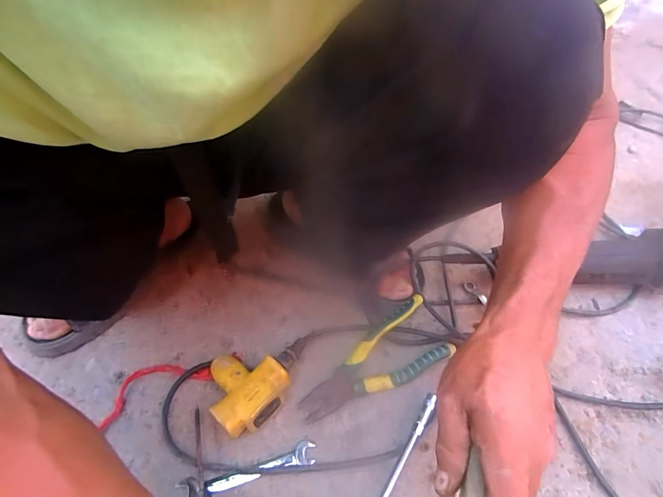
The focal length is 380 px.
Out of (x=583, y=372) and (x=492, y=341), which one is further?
(x=583, y=372)

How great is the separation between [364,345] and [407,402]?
8.1 cm

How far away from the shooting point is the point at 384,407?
439 mm

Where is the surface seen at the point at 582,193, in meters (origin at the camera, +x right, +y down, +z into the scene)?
(0.212, -0.046, 0.324)

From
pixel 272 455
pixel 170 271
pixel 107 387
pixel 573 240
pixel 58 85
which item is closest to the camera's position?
pixel 58 85

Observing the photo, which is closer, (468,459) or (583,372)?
(468,459)

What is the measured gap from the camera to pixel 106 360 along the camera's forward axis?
0.477 meters

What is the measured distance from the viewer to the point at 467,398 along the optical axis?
10.45 inches

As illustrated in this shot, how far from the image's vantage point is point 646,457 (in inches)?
15.64

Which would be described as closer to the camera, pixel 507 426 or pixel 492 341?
pixel 507 426

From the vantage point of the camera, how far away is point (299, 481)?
0.385 meters

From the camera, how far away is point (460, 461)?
26.6cm

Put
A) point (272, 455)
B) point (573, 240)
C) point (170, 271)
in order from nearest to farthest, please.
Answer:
point (573, 240), point (272, 455), point (170, 271)

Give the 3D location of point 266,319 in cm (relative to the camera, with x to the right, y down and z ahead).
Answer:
(-8.7, 9.5, 51.1)

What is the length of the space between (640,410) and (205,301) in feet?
1.772

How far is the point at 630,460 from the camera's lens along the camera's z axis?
1.295ft

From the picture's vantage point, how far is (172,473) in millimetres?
395

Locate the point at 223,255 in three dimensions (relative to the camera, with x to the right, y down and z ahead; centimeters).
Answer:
(-16.3, 1.1, 57.4)

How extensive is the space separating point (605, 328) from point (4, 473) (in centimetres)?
60.7

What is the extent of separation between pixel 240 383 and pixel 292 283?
0.554ft

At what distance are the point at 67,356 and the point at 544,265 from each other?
54.5cm

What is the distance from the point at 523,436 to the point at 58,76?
13.27 inches

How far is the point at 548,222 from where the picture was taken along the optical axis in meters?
0.317
